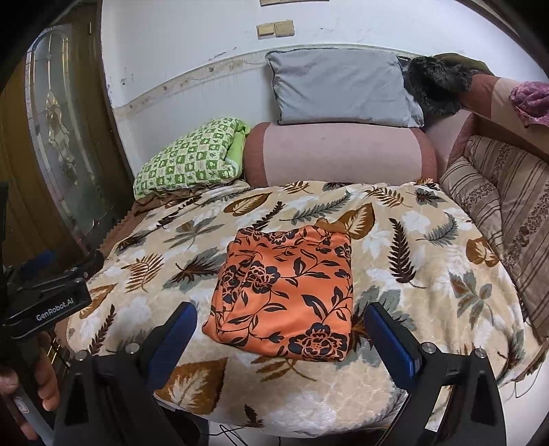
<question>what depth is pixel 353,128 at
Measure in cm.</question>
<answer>70.4</answer>
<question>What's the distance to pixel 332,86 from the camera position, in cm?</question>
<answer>66.3</answer>
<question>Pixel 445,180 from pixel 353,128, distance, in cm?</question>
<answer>41.9</answer>
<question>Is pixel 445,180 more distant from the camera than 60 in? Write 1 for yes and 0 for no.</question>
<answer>0</answer>
